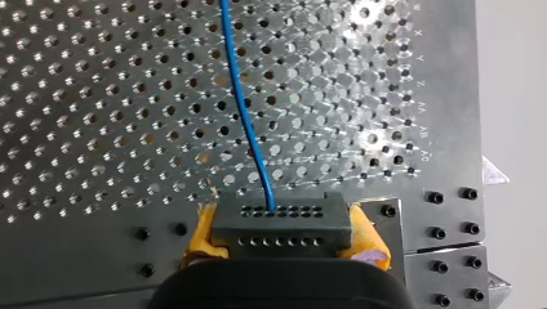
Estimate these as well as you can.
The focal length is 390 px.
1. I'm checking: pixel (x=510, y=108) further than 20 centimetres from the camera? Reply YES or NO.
YES
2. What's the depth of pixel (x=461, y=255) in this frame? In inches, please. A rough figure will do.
Somewhere near 13 inches.
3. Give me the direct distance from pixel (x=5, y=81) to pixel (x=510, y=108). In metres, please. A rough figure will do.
roughly 0.43 metres
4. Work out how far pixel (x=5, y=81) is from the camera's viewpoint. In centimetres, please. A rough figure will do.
I'd estimate 29 centimetres.
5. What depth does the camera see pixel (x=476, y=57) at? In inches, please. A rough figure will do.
Pixel (x=476, y=57) sits about 13 inches away.
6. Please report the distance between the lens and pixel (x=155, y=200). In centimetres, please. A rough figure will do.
It's about 31 centimetres away.
